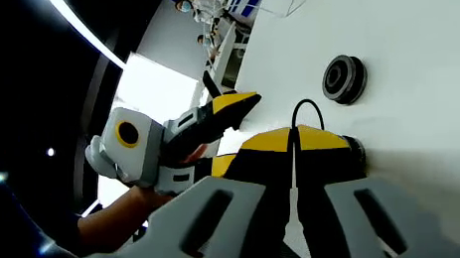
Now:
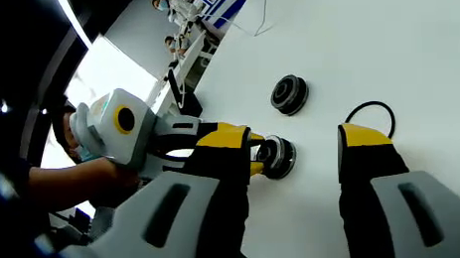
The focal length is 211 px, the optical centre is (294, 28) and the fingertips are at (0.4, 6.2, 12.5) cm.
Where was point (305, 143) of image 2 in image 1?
[375, 135]
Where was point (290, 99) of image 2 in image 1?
[348, 85]
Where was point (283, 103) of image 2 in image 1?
[340, 92]
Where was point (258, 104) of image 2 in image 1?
[313, 98]
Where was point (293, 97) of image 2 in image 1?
[351, 82]
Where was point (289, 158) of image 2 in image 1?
[359, 156]
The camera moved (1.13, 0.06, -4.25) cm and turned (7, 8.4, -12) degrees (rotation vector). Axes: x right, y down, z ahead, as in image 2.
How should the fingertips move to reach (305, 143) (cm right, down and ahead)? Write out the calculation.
In image 1: (375, 135)
Lens distortion: too large to triangulate
Estimated depth ≈ 16.9 cm
Right of the camera ≈ 1.0 cm
Down from the camera ≈ 10.3 cm
Offset = (right, down, depth) − fingertips = (1.0, 10.3, 16.9) − (0.4, 6.2, 12.5) = (0.6, 4.1, 4.4) cm
Between the fingers? no
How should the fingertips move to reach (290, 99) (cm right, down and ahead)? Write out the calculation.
In image 1: (348, 85)
Lens distortion: small
Without the rotation = (348, 85) rotated by (-7, -8.4, 12) degrees = (302, 119)
Shift in y = 119 − 99 = 20 px
Pixels from centre = 119 − 28 = 91 px
Depth = (focal length × move down − pixels from centre × move ahead) ÷ shift = (211 × 0.06 − 91 × (-4.25)) ÷ 20 = (12.66 − (-386.75)) ÷ 20 = 399.41 ÷ 20 = 20.0 cm
Right of the camera ≈ -0.4 cm
Down from the camera ≈ 7.0 cm
Offset = (right, down, depth) − fingertips = (-0.4, 7.0, 20.0) − (0.4, 6.2, 12.5) = (-0.8, 0.8, 7.5) cm
Between the fingers? no
